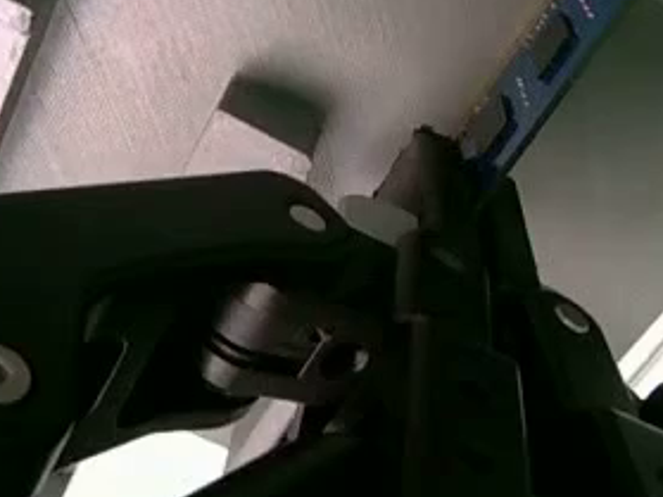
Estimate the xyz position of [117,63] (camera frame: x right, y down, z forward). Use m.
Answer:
(-0.035, -0.030, 0.156)

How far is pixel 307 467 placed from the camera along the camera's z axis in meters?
0.09

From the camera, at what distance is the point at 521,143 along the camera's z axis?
13.8cm

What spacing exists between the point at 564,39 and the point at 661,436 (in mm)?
57

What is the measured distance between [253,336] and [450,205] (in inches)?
1.57

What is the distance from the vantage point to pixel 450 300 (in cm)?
11.2

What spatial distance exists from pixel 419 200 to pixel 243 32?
0.136 ft

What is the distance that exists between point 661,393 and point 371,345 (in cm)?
3.9

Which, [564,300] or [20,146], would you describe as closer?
[564,300]

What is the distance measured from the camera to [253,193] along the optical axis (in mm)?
116

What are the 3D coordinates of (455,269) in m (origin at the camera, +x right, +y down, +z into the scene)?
(0.016, 0.003, 0.119)

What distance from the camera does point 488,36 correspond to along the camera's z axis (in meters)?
0.15

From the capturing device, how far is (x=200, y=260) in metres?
0.10

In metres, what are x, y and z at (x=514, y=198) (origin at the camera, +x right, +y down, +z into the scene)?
(0.029, -0.008, 0.146)

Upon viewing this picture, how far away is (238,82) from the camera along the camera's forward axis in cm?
15.6

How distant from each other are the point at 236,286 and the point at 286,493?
0.03m

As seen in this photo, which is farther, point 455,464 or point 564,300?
point 564,300

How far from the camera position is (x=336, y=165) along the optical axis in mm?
163

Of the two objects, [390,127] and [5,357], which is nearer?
[5,357]

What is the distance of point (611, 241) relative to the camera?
16.7 centimetres

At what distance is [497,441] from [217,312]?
3.7 centimetres

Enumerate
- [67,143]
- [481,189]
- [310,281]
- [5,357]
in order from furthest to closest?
[67,143]
[481,189]
[310,281]
[5,357]

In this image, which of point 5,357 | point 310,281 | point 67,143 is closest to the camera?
point 5,357
